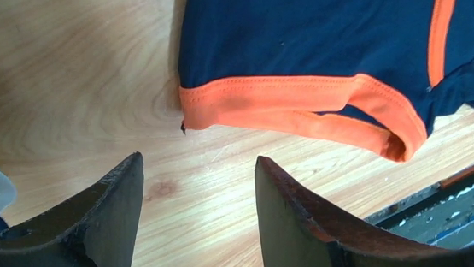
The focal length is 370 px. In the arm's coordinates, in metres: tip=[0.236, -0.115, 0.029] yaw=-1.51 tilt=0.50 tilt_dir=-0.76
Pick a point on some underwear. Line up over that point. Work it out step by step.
Underwear: pixel (370, 20)
Where the gripper would land: (177, 129)
Offset right in the image ≈ 0.089 m
Offset up in the image ≈ 0.046 m
Image right, in the arm's axes = (cos(yaw), sin(yaw)) = (cos(-1.51), sin(-1.51)) = (0.061, -0.998)
Image up, in the arm's axes = (-sin(yaw), cos(yaw)) = (0.998, 0.061)
Move = offset right × image right + offset up × image up = 0.089 × (0.061, -0.998) + 0.046 × (0.998, 0.061) = (0.051, -0.086) m
New position = tip + move = (0.236, -0.115) + (0.051, -0.086) = (0.287, -0.201) m
Length of the move = √(0.051² + (-0.086)²) = 0.100 m
Lined up to begin with (within 0.02 m)? 0.100 ≥ 0.02, so no
